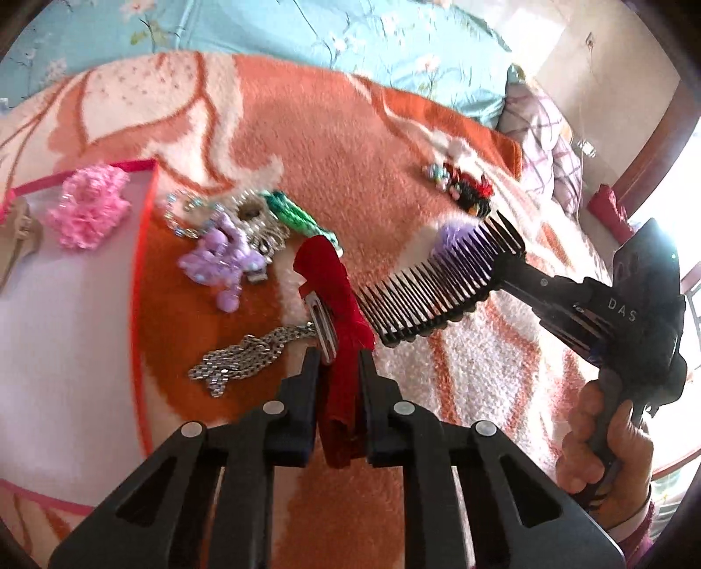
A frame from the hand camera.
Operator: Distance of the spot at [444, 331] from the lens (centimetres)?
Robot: Looks like 22.3 centimetres.
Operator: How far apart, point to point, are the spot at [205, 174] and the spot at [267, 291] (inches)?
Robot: Just about 6.4 inches.
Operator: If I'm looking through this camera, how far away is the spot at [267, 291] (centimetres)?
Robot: The depth is 21.7 centimetres.
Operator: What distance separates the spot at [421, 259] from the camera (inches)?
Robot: Estimated at 10.4 inches.
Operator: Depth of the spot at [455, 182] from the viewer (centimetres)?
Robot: 33.9 centimetres or so.
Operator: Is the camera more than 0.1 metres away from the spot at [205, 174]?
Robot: Yes.
